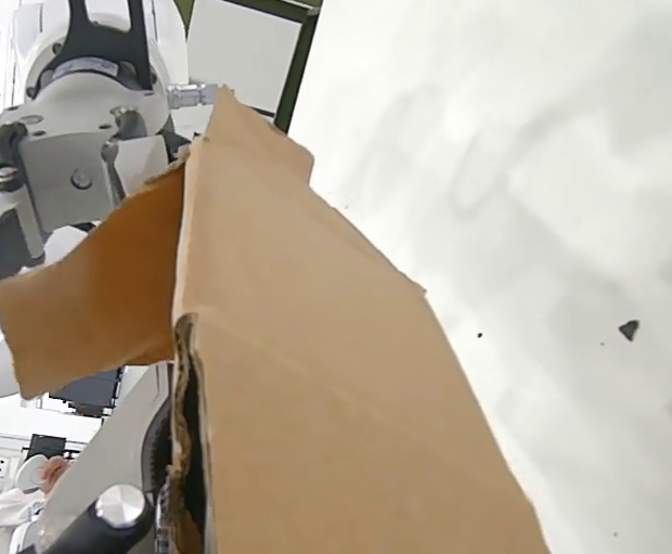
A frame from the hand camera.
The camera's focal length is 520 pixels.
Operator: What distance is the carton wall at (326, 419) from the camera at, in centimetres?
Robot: 7.8 centimetres
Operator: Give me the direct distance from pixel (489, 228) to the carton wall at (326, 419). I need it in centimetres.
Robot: 24.7 centimetres
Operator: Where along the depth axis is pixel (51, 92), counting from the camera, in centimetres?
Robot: 20.5 centimetres
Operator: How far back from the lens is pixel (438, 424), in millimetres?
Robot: 99 millimetres
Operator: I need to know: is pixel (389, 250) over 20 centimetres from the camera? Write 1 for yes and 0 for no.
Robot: 1
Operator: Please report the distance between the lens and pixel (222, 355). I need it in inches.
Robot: 2.8 inches
